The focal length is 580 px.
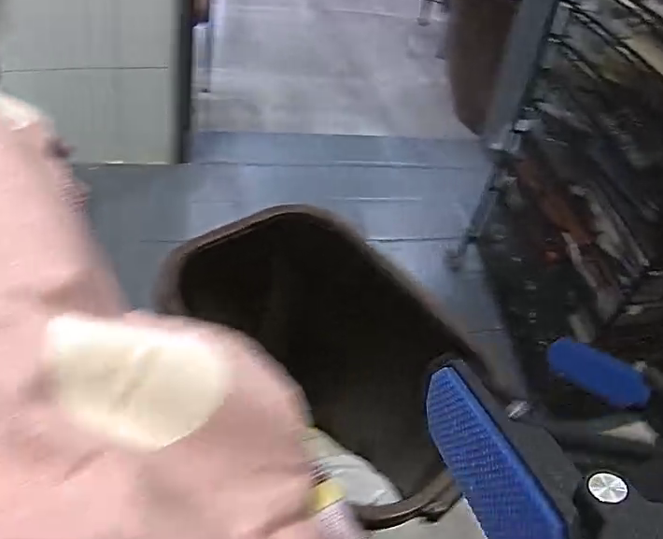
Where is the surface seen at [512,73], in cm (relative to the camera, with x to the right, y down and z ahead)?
(54.2, -53.9, 153.7)

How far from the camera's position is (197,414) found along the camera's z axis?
212mm

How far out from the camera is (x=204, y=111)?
6.309ft

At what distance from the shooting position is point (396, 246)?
136.4 cm

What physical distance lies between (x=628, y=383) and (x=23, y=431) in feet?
0.81

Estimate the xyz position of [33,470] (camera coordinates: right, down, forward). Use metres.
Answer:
(-0.094, 0.069, 0.163)

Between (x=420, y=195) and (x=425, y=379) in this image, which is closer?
(x=425, y=379)

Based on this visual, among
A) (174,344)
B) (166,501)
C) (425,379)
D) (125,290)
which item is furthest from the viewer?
(125,290)

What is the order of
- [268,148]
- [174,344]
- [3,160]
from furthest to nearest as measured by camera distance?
1. [268,148]
2. [3,160]
3. [174,344]

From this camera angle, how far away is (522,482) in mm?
83

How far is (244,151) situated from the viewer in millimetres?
1533

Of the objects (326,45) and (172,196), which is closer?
(172,196)

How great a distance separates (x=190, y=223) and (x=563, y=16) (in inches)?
36.17

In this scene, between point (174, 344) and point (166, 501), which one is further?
point (174, 344)

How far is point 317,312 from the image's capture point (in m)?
0.63

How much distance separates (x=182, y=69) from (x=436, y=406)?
1283 mm

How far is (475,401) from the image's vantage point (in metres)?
0.10

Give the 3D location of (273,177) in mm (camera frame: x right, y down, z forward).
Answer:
(-149, -238, 1469)

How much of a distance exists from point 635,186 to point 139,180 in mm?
1114

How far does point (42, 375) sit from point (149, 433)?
1.77 inches

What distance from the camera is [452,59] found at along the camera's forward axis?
204.6 centimetres

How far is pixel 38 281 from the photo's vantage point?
22.4cm

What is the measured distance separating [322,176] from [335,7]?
6.090 feet
